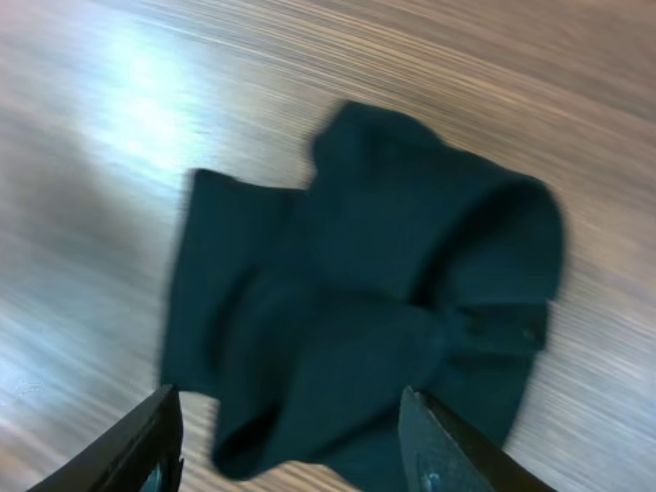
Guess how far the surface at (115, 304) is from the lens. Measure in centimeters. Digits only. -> 31
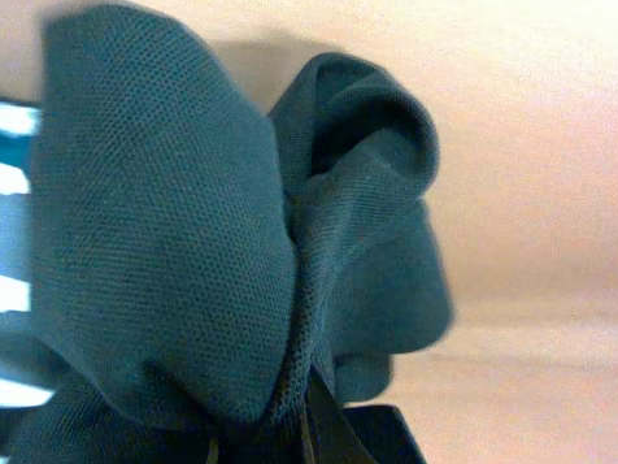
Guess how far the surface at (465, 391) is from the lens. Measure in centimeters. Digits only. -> 41
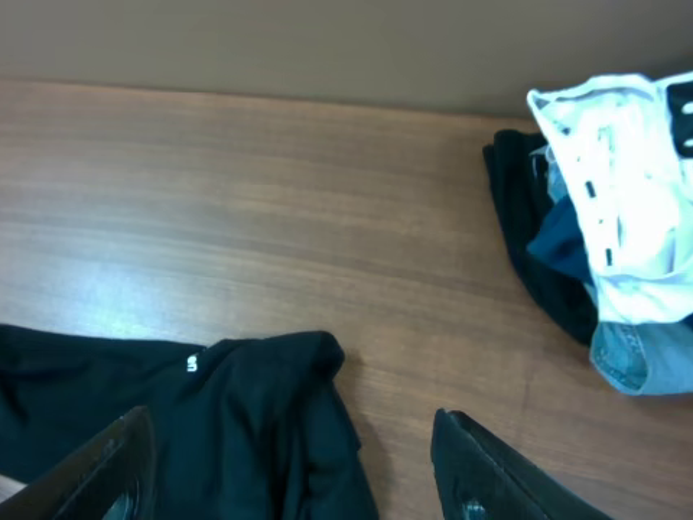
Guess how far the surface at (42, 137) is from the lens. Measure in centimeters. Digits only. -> 64
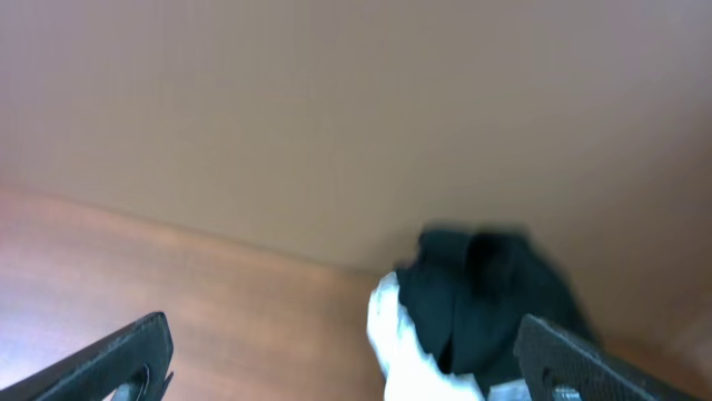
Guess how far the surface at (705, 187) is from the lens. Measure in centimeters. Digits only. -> 46
